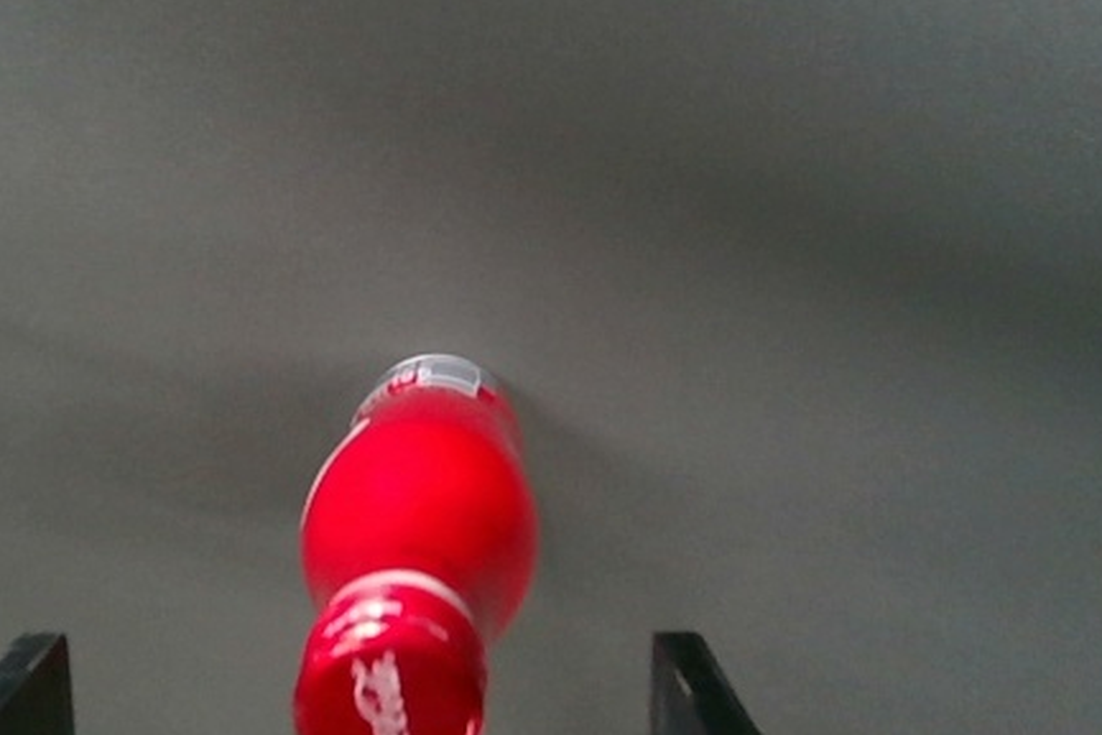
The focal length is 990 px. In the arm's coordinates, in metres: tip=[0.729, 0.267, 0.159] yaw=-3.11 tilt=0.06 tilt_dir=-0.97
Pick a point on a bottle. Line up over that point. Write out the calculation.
Bottle: at (419, 514)
Going straight down, the gripper lands at: (350, 650)
Error right in the picture ~ 0.010 m
Error up in the picture ~ 0.012 m
Picture right, in the arm's axes = (cos(yaw), sin(yaw)) = (cos(-3.11), sin(-3.11)) = (-1.000, -0.032)
Picture up, in the arm's axes = (-sin(yaw), cos(yaw)) = (0.032, -1.000)
Move = error right * picture right + error up * picture up = 0.010 * (-1.000, -0.032) + 0.012 * (0.032, -1.000) = (-0.010, -0.012) m
Goal = tip + move = (0.729, 0.267) + (-0.010, -0.012) = (0.719, 0.255) m
Length of the move = sqrt((-0.010)**2 + (-0.012)**2) = 0.016 m
Lined up before the move (within 0.02 m)? 0.016 < 0.02, so yes
